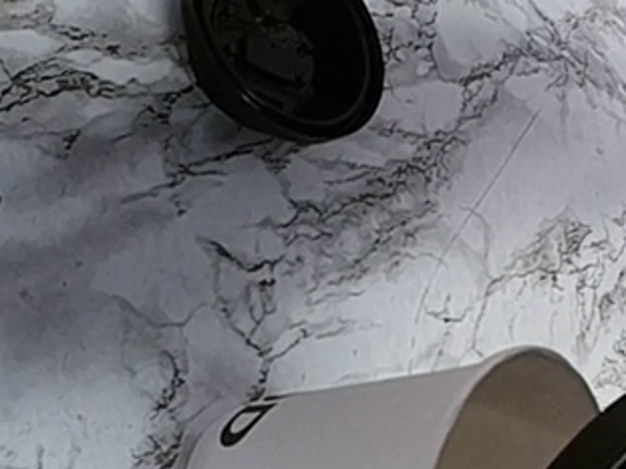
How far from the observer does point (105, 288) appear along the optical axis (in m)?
0.200

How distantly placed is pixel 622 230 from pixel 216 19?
344 mm

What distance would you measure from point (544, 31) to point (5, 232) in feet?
1.214

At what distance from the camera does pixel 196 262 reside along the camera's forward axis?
223mm

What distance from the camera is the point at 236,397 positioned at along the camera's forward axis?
8.79 inches

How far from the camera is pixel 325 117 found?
250mm

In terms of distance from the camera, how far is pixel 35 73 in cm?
19.6

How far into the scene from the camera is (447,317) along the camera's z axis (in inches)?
11.98

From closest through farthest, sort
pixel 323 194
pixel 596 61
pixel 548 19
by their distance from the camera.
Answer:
pixel 323 194, pixel 548 19, pixel 596 61

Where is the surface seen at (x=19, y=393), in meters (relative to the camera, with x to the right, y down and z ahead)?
(-0.083, 0.043, 0.176)

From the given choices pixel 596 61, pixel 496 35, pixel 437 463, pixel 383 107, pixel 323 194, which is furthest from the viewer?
pixel 596 61

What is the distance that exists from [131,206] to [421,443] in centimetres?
12.4

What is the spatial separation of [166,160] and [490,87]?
0.211 meters

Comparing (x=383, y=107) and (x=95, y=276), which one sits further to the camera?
(x=383, y=107)

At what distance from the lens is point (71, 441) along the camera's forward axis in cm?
18.3

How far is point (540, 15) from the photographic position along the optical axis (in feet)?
1.404

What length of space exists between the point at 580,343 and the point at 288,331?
0.735 feet

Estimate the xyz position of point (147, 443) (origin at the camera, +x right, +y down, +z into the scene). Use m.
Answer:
(-0.051, 0.064, 0.199)

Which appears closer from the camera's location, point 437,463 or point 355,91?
point 437,463

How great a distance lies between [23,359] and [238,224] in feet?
0.294

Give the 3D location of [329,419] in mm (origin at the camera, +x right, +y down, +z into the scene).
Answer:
(4, 46, 165)

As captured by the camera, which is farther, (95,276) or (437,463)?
(95,276)

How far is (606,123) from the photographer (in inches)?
18.39
